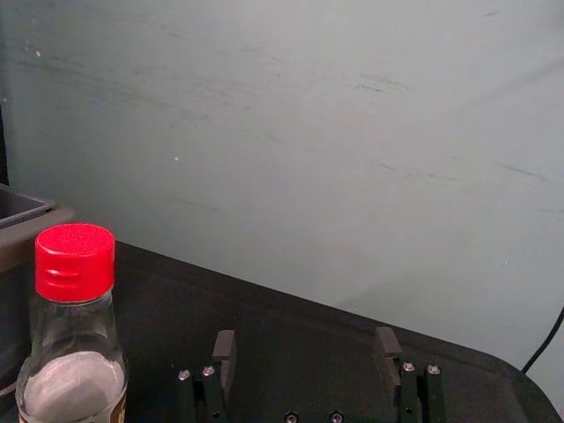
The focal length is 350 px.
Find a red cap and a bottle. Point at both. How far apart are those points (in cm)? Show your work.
Red cap: at (73, 251), depth ≈ 13.4 cm
Bottle: at (73, 374), depth ≈ 16.4 cm
Offset across the image ≈ 6.5 cm
Depth offset = 16.4 - 13.4 = 3.0 cm
Distance = √(offset across the image² + depth offset²) = √(6.5² + 3.0²) = 7.2 cm
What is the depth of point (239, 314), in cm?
38.0
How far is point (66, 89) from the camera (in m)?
0.709
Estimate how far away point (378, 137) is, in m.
0.632
